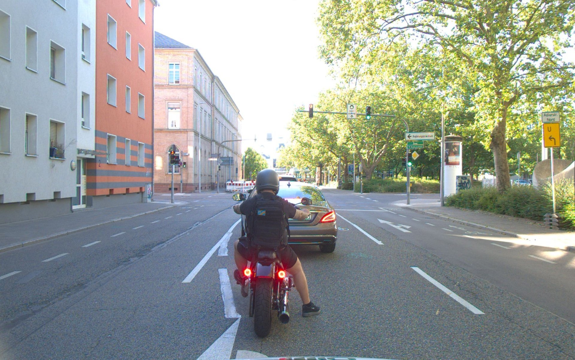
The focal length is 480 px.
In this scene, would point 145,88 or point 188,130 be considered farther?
point 188,130

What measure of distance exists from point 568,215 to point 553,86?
26.6ft

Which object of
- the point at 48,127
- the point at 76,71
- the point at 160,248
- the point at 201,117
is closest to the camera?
the point at 160,248

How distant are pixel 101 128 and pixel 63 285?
16452mm

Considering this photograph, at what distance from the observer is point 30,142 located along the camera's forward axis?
16527mm

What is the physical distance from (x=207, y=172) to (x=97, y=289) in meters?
50.9

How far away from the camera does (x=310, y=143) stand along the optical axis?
75.9 metres

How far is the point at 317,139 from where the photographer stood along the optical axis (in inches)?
2923

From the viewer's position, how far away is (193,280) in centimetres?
739

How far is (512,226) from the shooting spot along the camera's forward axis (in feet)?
52.1

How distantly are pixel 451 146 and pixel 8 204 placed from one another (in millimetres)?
26023

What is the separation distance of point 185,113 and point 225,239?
124 feet

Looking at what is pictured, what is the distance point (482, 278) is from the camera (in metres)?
7.73

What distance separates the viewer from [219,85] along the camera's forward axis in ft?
212

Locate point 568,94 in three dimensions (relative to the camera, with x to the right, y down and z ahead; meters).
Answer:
(11.97, -3.40, 20.95)

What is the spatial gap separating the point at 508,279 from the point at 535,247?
4640 millimetres

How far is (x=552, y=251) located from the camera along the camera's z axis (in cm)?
1102

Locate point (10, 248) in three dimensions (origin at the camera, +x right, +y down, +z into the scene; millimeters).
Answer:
(-6328, 1522, 10872)

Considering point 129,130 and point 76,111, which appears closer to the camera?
point 76,111

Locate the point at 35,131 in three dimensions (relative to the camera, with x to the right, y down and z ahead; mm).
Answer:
(-8778, -1491, 16546)

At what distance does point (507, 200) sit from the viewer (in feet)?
62.6

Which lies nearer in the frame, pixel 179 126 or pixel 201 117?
pixel 179 126

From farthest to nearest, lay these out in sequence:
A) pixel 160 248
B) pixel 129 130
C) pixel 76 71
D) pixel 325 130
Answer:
pixel 325 130, pixel 129 130, pixel 76 71, pixel 160 248
